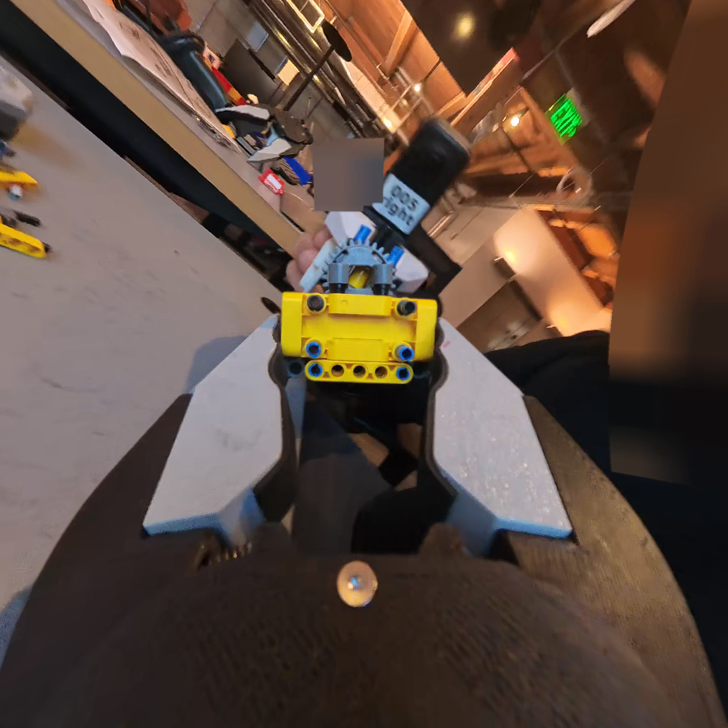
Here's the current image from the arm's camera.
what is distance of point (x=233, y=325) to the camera Maybe 30.6 cm.
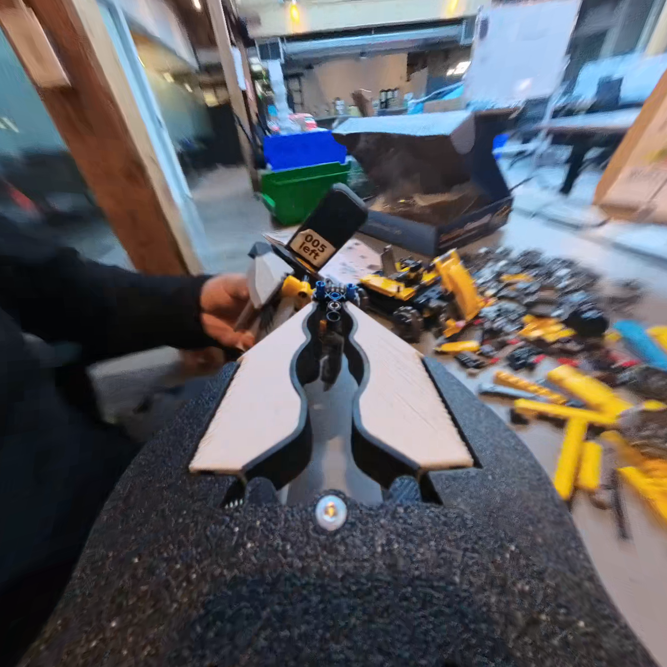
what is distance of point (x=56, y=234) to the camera Maybe 298.7 cm.
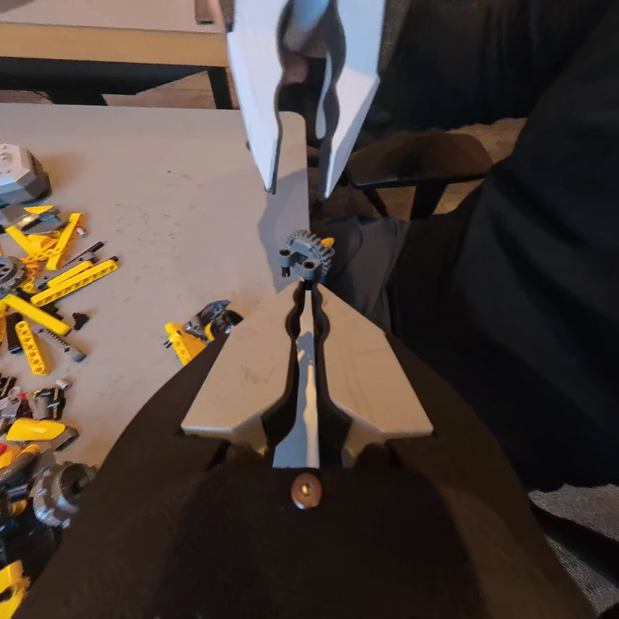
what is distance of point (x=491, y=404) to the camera Maybe 24.3 cm.
